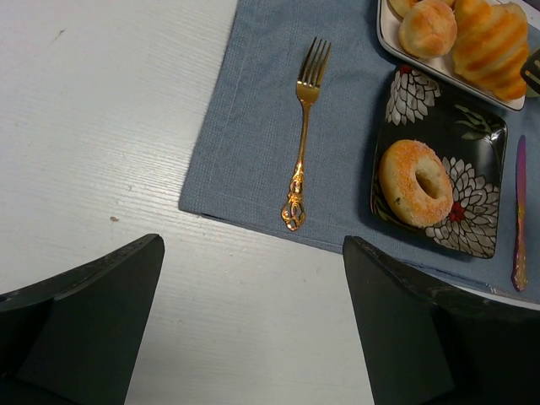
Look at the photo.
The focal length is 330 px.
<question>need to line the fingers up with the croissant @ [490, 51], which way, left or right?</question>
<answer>Right</answer>
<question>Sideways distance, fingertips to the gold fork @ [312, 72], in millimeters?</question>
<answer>Right: 56mm</answer>
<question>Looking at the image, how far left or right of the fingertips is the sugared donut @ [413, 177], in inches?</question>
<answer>Right: 6.2in</answer>
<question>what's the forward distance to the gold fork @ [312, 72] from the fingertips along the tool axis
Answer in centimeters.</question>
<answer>25.6cm</answer>
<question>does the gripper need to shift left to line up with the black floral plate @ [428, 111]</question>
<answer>No</answer>
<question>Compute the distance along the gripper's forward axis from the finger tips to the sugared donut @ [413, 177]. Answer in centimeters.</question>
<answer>15.6cm</answer>
